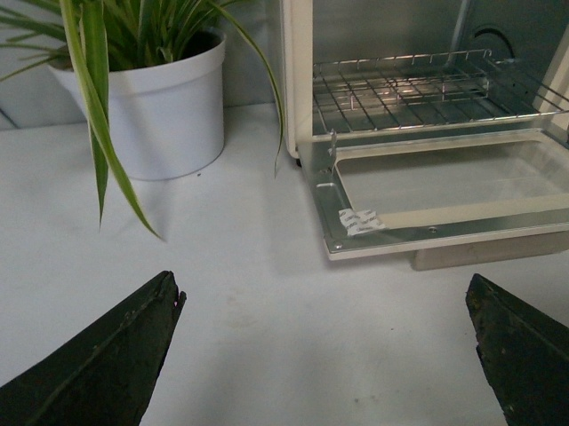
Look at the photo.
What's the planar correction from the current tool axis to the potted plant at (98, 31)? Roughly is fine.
15 centimetres to the left / 6 centimetres up

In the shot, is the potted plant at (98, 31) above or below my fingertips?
above

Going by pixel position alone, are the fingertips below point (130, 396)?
no

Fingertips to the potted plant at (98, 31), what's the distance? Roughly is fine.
28 centimetres

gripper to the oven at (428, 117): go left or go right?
right

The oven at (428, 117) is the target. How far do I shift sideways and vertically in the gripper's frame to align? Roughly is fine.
15 centimetres to the right / 3 centimetres down

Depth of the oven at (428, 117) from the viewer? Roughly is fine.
40 centimetres

